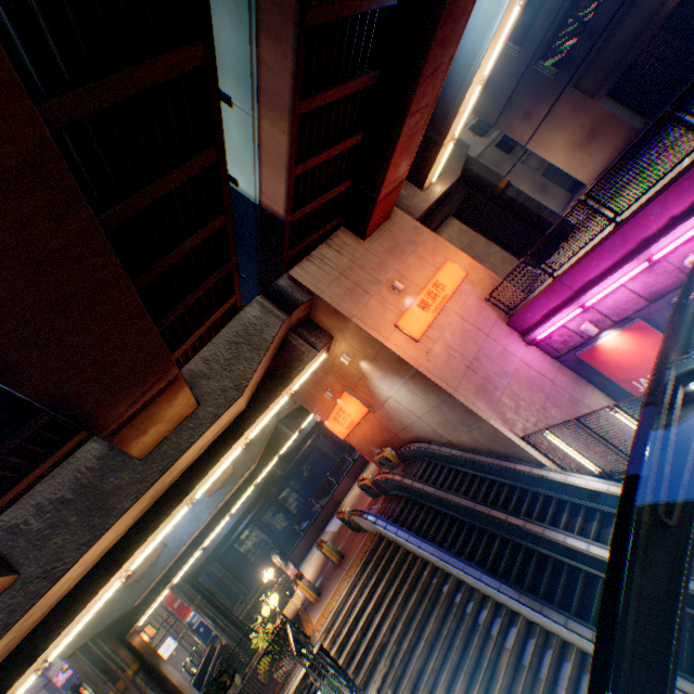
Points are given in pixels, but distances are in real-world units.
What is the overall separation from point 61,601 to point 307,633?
7977 millimetres

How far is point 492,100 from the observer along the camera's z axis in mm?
26734

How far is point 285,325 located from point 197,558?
123ft

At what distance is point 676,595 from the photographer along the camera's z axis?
3064 millimetres

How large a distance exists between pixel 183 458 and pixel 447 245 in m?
13.3

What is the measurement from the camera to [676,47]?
21172 millimetres

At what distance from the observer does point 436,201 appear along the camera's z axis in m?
17.9

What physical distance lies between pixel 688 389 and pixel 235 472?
23196mm

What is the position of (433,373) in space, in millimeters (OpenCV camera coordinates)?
(3102, 956, 12484)

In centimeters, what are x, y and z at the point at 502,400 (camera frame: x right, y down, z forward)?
(564, 194, 1257)

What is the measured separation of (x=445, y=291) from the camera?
14.3 m

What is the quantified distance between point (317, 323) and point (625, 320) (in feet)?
35.3

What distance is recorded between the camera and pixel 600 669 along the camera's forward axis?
2826 mm

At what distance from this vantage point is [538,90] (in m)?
24.8

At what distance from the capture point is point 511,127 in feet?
89.3

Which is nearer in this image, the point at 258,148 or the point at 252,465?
the point at 258,148

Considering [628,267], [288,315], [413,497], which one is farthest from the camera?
[413,497]

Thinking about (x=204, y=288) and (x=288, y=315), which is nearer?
(x=204, y=288)

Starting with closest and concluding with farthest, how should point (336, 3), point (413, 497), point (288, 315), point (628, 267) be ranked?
point (336, 3)
point (628, 267)
point (288, 315)
point (413, 497)

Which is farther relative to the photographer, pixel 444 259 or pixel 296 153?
pixel 444 259

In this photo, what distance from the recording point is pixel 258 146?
9.74 metres

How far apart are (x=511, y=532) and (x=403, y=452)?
657 centimetres

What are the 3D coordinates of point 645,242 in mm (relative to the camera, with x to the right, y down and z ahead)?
(8159, -2858, 9477)
